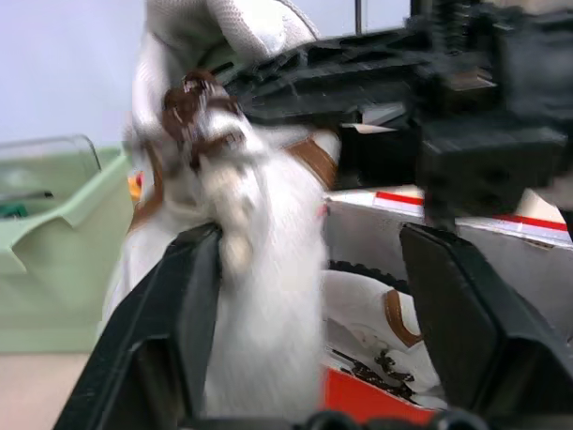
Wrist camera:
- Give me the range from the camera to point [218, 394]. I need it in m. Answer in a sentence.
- Point [218, 394] appears at a camera distance of 0.088 metres.
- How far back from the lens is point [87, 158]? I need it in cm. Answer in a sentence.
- The camera is separated from point [87, 158] by 33.5 centimetres.
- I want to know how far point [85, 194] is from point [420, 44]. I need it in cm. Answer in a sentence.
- The direct distance between point [85, 194] and point [420, 44] works out to 25.8 centimetres.
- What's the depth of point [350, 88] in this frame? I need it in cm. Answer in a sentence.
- The depth of point [350, 88] is 9.9 centimetres.
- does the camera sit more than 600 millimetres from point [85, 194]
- nope
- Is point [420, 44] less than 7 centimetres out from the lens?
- nope
